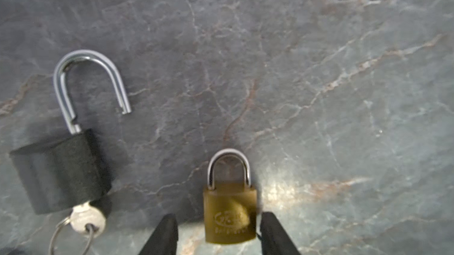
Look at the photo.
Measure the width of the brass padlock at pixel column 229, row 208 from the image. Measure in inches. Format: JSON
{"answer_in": 1.0}
